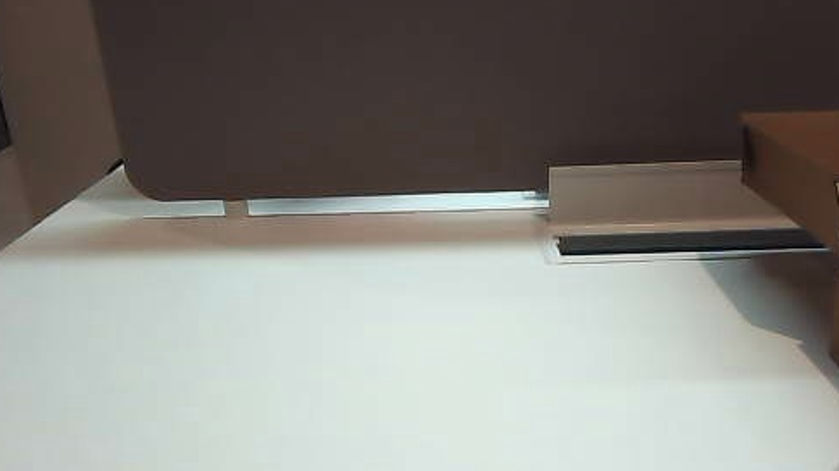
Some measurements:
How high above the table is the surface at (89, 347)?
Its height is 0.0 cm.

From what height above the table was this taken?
The camera is at 25.0 cm.

